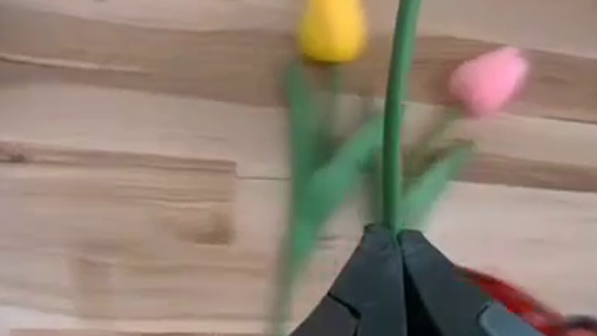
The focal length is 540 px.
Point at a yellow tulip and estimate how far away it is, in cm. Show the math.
Pixel: (333, 20)
Opposite edges: (300, 19), (366, 19)
Size in pixels = 366 − 300 = 66 px
True size ≈ 3.5 cm
Distance = focal length × true size ÷ size in pixels = 540 × 3.5 ÷ 66 = 28.6 cm
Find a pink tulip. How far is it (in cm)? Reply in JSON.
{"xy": [488, 79], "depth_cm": 29.6}
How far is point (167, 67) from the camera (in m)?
0.284
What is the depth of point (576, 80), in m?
0.343
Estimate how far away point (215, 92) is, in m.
0.288
